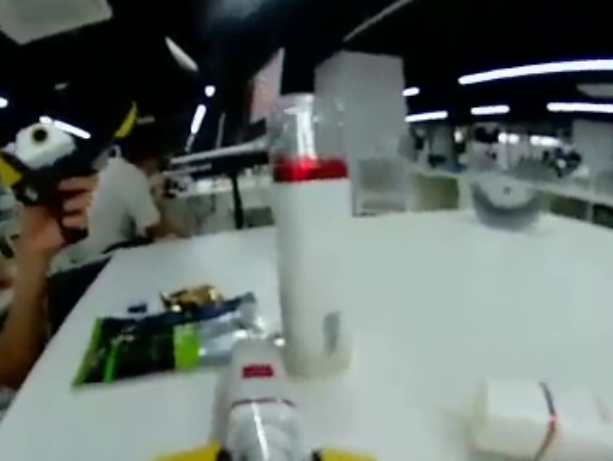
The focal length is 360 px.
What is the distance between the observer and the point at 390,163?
3.031 meters

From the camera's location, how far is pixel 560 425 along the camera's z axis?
10.5 cm

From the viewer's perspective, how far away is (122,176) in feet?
5.225

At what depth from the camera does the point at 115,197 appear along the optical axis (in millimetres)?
1546

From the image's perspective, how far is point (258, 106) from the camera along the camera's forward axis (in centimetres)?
95.3

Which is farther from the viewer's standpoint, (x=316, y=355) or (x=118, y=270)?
(x=118, y=270)

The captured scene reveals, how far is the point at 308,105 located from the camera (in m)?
0.187

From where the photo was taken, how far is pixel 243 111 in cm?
112.2

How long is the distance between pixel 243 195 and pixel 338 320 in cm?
189.1

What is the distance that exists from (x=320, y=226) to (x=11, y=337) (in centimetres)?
54.6

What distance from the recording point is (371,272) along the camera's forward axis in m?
0.425

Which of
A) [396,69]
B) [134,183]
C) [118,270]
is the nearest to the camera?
[118,270]

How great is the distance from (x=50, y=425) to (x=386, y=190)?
3060 millimetres

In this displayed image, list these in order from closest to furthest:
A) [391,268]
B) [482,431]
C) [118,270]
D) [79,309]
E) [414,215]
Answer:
[482,431] < [79,309] < [391,268] < [118,270] < [414,215]

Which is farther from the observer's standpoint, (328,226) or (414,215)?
(414,215)

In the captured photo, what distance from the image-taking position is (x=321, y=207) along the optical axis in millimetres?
189

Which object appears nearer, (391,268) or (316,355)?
(316,355)

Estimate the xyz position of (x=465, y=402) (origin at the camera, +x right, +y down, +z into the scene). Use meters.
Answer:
(0.095, 0.094, 0.175)

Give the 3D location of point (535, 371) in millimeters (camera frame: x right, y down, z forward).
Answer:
(162, 87, 197)

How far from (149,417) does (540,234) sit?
2.474 ft

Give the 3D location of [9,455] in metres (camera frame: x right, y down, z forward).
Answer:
(-0.165, 0.117, 0.117)

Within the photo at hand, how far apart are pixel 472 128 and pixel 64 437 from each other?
19.480 ft

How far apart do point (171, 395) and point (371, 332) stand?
157 millimetres
